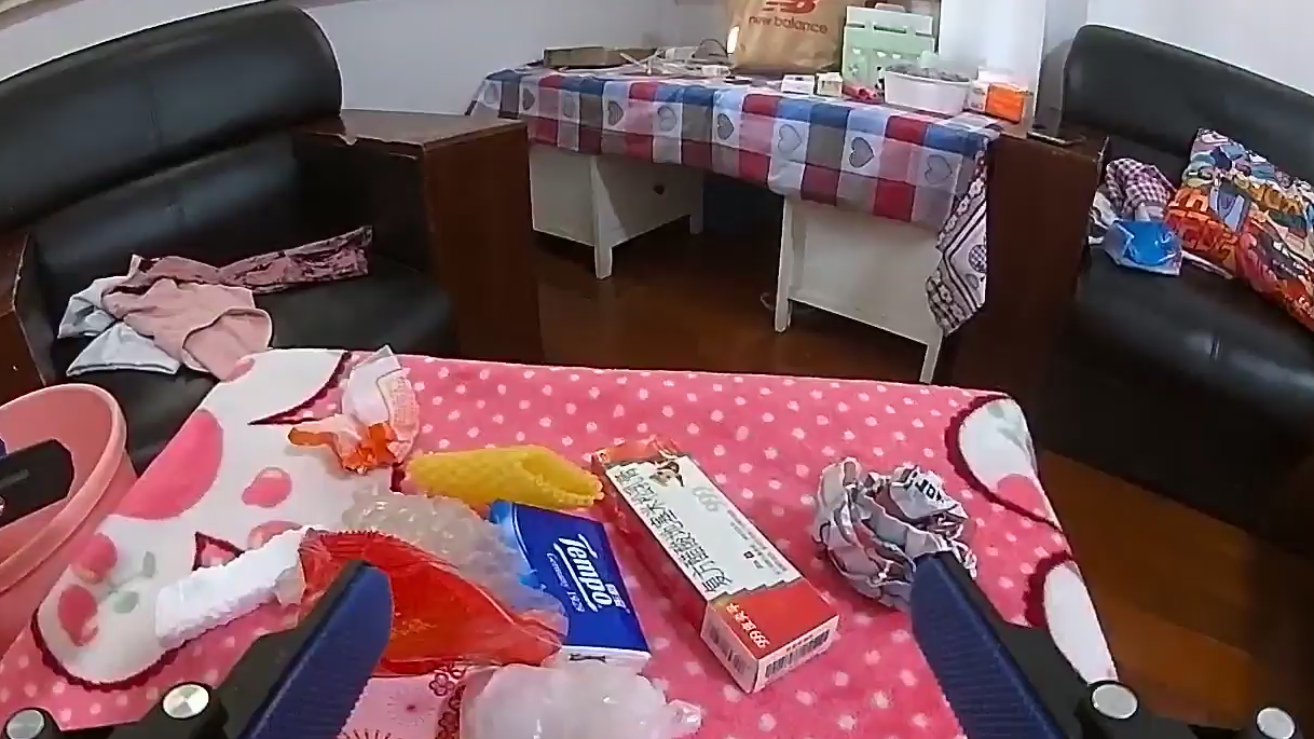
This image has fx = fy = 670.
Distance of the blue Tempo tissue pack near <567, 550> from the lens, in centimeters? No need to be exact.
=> 26 cm
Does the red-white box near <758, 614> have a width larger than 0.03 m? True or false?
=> True
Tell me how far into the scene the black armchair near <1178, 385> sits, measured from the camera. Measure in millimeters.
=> 845 mm
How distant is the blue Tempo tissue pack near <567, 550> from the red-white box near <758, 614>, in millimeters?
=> 80 mm
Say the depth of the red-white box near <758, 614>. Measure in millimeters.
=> 243 mm
